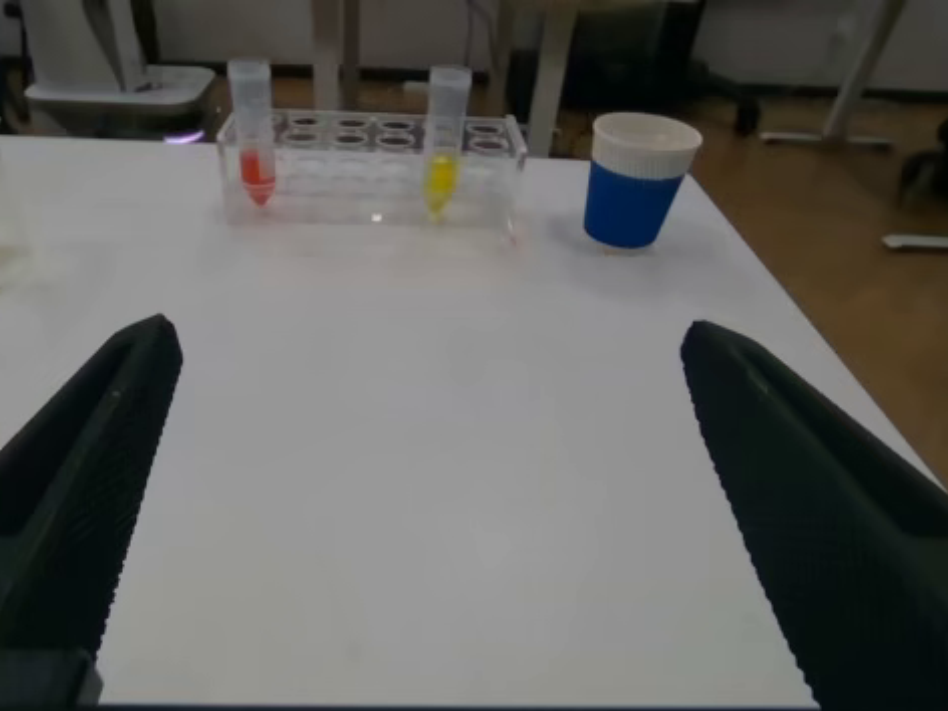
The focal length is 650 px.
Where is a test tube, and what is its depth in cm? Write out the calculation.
Position in the image: (248, 69)
Endpoints: (248, 60), (258, 204)
Apparent span = sqrt((258 - 248)**2 + (204 - 60)**2) = 144 px
True span ~ 10.9 cm
Distance from the camera = focal length * true span / apparent span = 650 * 10.9 / 144 = 49.2 cm
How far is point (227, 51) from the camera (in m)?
3.292
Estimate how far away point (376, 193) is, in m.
0.547
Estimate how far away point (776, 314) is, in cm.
47.1
